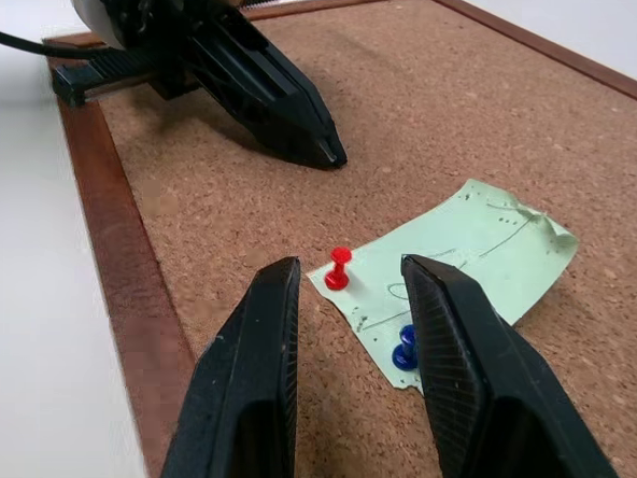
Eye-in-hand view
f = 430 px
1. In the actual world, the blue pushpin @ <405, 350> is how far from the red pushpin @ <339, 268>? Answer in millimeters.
around 30mm
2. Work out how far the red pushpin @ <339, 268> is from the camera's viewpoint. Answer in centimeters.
around 12.9cm
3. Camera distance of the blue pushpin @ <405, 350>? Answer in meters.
around 0.116m
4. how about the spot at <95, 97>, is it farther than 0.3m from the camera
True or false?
false
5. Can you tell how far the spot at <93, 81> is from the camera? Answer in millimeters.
around 159mm
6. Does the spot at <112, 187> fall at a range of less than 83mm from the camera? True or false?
false
